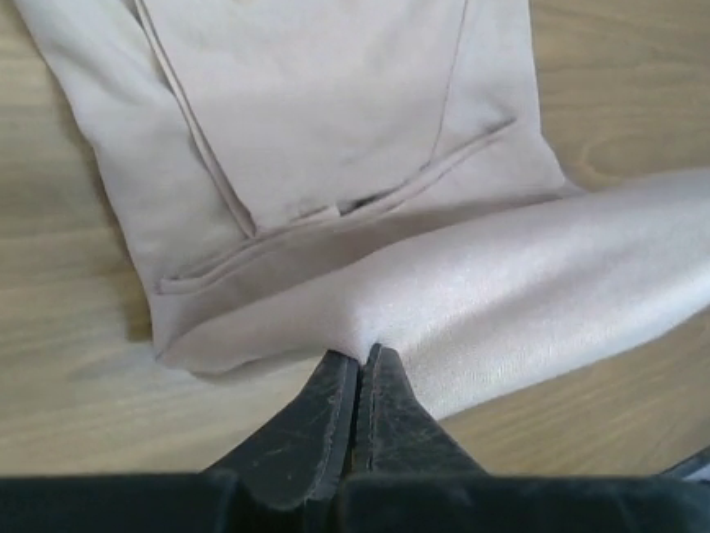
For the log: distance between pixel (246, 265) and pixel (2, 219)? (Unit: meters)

~0.091 m

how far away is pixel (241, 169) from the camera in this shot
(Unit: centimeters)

~27.2 cm

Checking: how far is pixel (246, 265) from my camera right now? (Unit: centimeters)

~27.4 cm

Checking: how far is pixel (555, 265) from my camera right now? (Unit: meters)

~0.177 m

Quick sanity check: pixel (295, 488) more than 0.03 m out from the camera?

Yes

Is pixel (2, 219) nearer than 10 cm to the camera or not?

No

